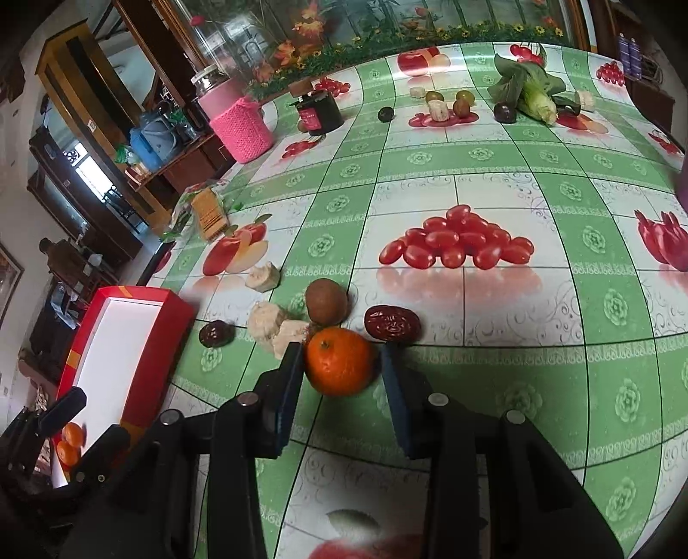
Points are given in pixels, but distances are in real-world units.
Distance (the spot at 500,385, the spot at 482,295)	48 millimeters
foreground pick, the spot at 203,446 vs the spot at 148,142	the spot at 203,446
far object the spot at 295,328 vs the spot at 500,385	the spot at 295,328
the spot at 482,295 observed depth	124 millimeters
direct distance the spot at 295,328–the spot at 148,142	1668 millimeters
less depth (the spot at 405,164 vs the spot at 432,224)	the spot at 432,224
distance the spot at 432,224 to the spot at 203,446	169 millimeters
